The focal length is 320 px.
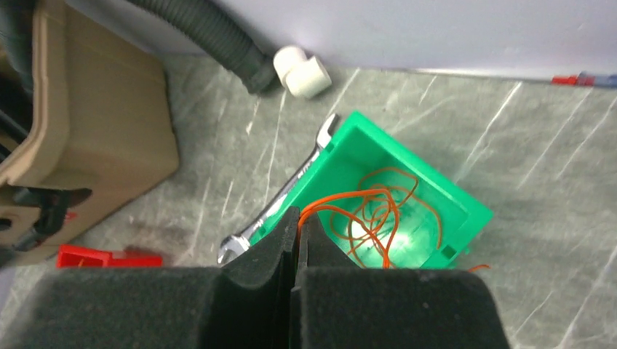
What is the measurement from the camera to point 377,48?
307mm

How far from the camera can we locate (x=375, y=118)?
0.317 metres

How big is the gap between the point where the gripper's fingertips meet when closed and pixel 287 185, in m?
0.203

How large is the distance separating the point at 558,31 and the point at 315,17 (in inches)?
7.55

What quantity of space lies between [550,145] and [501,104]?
1.94 inches

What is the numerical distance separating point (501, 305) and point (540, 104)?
0.529ft

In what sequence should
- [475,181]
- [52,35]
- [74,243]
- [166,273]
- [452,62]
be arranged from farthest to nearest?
1. [74,243]
2. [52,35]
3. [452,62]
4. [475,181]
5. [166,273]

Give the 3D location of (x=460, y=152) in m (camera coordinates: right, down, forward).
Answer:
(0.127, -0.018, 0.273)

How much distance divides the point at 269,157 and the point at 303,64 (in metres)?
0.112

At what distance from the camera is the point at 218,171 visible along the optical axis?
0.411m

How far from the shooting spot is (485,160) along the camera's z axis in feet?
0.859

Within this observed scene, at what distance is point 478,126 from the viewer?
0.270 metres

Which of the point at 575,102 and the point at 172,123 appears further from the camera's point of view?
the point at 172,123

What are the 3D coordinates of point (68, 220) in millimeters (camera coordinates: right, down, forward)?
(-365, 71, 464)

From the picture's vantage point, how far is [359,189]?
1.009ft

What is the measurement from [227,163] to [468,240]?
0.995 ft

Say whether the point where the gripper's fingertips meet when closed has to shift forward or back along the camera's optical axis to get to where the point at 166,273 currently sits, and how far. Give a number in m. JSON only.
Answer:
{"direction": "back", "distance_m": 0.116}

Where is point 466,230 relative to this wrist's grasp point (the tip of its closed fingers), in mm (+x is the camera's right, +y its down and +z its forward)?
(97, 16, 39)

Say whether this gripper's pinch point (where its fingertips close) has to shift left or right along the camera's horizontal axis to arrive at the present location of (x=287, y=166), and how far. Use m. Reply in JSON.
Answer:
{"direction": "left", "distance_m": 0.024}

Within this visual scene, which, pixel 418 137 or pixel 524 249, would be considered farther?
pixel 418 137

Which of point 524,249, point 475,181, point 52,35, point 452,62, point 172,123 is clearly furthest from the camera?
point 172,123

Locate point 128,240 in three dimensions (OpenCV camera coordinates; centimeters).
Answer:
(-28.4, 10.3, 47.9)

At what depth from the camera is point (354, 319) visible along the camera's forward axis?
0.098ft

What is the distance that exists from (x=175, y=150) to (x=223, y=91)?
10.6 centimetres

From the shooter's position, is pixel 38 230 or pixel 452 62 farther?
pixel 38 230

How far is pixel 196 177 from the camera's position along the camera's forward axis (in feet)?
1.408

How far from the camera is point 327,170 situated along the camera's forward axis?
25.2 centimetres
